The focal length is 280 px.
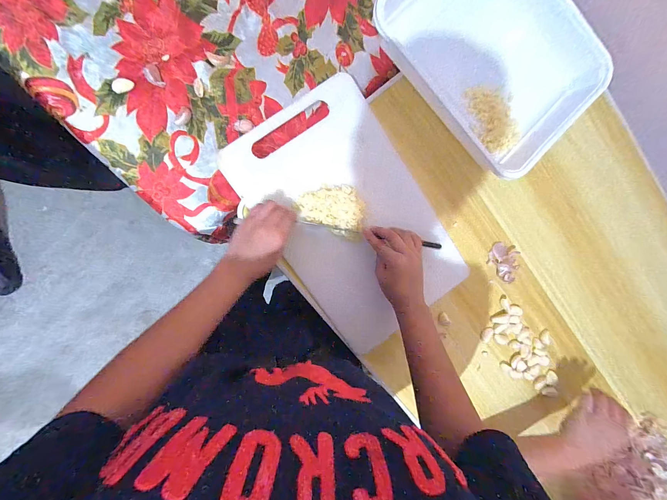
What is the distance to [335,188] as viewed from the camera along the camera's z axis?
399mm

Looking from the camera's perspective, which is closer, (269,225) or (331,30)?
(269,225)

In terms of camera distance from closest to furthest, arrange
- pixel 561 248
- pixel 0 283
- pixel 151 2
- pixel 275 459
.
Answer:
1. pixel 275 459
2. pixel 0 283
3. pixel 151 2
4. pixel 561 248

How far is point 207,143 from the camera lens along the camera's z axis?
415mm

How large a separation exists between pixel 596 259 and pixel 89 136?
0.83m

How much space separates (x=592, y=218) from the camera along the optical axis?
19.00 inches

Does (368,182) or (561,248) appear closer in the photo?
(368,182)

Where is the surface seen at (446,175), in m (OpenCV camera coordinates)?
(0.179, -0.118, 0.447)

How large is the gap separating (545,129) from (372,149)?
0.26 m

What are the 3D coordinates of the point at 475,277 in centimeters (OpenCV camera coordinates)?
(23.3, 4.6, 46.0)

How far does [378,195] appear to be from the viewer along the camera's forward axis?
434 mm

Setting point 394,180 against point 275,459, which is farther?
point 394,180

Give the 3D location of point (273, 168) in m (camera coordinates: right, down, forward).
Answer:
(-0.086, -0.117, 0.401)

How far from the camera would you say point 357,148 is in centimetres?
41.8

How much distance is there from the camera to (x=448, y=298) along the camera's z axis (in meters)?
0.46

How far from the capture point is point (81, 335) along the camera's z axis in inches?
14.71

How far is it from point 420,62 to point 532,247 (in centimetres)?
34.9

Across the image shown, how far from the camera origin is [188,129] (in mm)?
408

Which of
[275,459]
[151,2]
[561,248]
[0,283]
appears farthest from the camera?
[561,248]

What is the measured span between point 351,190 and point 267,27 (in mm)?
277

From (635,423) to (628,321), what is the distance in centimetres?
20.1

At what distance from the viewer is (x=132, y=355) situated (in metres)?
0.27

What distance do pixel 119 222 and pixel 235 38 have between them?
0.32m
